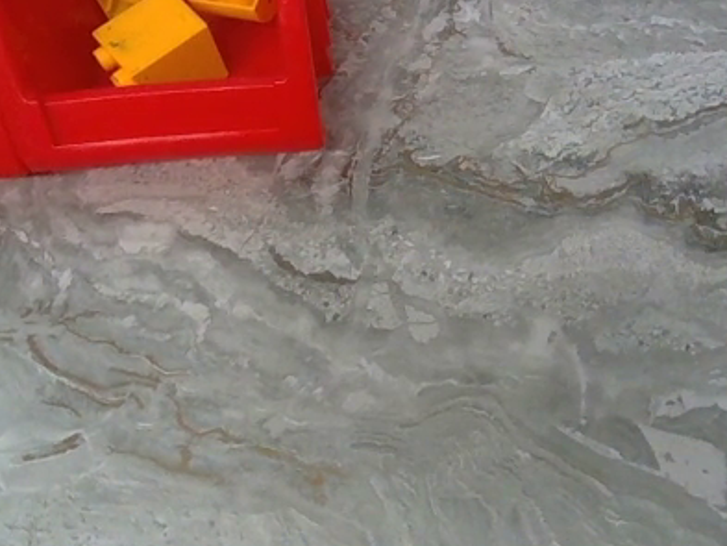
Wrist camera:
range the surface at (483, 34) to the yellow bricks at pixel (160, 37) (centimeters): 14.1
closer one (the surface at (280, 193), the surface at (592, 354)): surface at (592, 354)
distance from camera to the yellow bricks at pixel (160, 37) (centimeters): 31.4
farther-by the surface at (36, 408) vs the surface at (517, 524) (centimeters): 4.8
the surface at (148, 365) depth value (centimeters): 29.2
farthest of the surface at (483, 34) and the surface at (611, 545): surface at (483, 34)
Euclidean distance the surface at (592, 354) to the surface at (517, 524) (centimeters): 7.0
